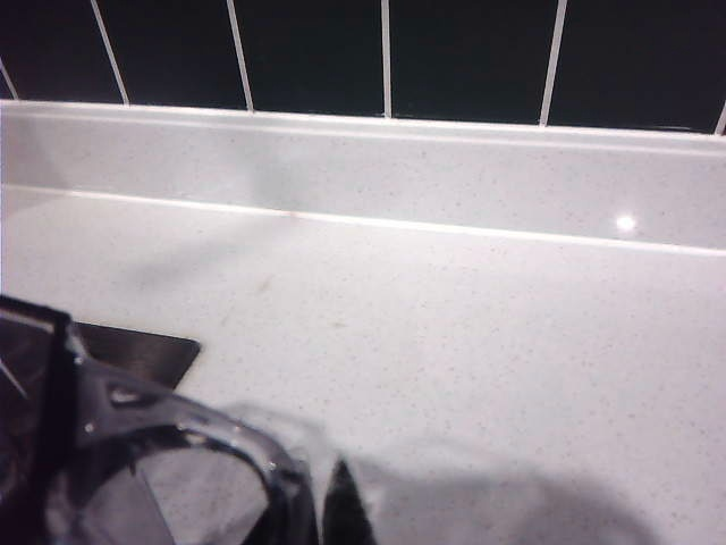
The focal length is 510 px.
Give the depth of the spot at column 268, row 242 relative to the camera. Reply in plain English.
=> The distance from the camera to the spot at column 268, row 242 comes out to 28.4 centimeters.
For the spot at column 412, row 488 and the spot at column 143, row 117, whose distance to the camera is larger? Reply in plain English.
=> Of the two, the spot at column 412, row 488 and the spot at column 143, row 117, the farther is the spot at column 143, row 117.
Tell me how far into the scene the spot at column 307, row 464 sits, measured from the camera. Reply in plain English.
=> The camera sees the spot at column 307, row 464 at a depth of 17.6 centimeters.
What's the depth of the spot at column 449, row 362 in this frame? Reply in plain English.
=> Seen from the camera, the spot at column 449, row 362 lies at a depth of 21.0 centimeters.
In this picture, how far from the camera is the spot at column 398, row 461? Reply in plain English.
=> The camera is separated from the spot at column 398, row 461 by 17.6 centimeters.
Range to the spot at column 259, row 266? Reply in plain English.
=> The spot at column 259, row 266 has a depth from the camera of 26.7 centimeters.
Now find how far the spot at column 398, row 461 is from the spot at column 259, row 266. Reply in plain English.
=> In the real scene, the spot at column 259, row 266 and the spot at column 398, row 461 are separated by 13.2 centimeters, point to point.
